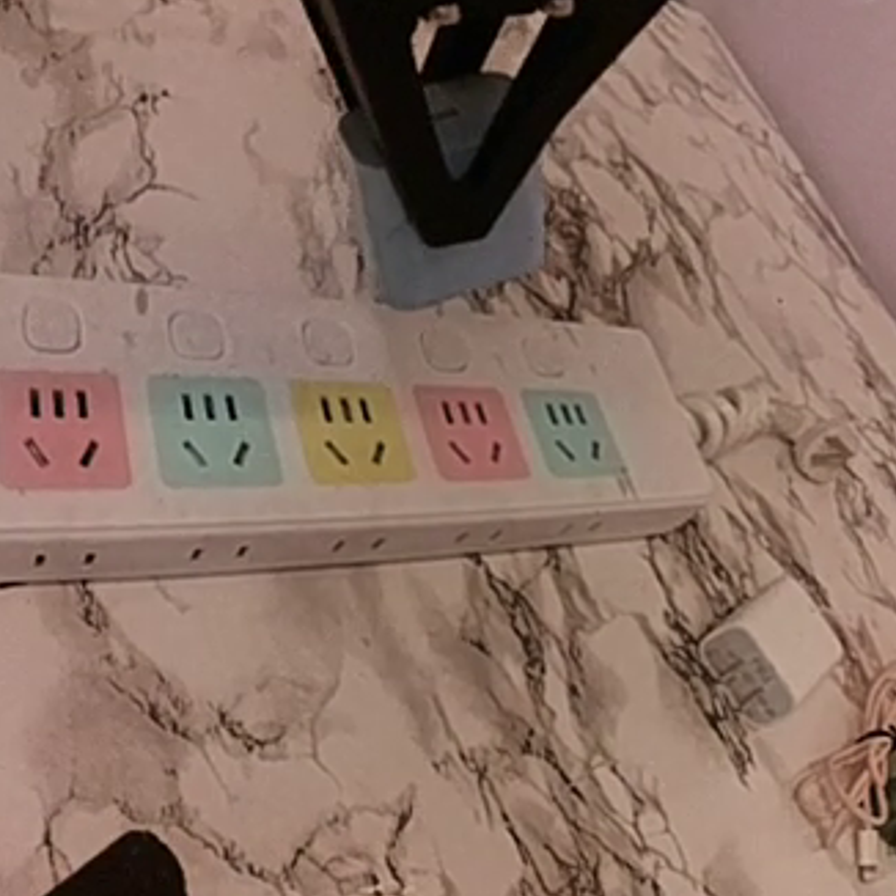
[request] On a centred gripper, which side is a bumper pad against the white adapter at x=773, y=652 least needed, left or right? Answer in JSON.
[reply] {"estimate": "left"}
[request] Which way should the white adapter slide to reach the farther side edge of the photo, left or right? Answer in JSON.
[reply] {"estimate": "left"}
